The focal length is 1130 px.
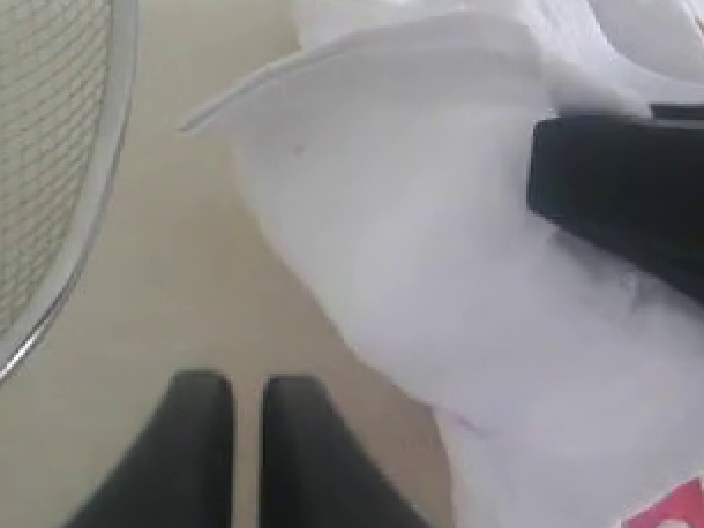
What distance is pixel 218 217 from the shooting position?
332 millimetres

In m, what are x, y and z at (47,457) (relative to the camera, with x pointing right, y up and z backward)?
(-0.075, -0.047, -0.277)

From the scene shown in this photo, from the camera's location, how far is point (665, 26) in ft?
1.43

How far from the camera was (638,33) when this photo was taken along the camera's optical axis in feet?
1.42

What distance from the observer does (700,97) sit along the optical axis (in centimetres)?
42.2

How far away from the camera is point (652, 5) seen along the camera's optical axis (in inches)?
17.29

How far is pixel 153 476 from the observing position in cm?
10.0

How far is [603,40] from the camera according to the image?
0.43 meters

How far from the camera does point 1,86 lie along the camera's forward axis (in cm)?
32.6

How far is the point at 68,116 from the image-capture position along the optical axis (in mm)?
328
